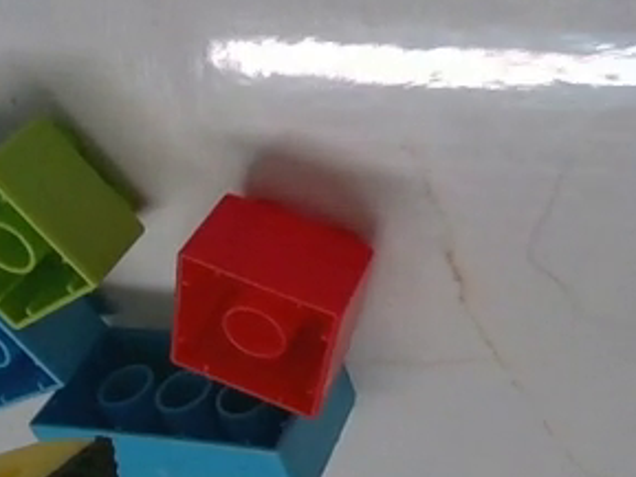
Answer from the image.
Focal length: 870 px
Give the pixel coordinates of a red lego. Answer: [273, 302]
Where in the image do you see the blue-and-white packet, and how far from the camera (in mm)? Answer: This photo doesn't show any blue-and-white packet.
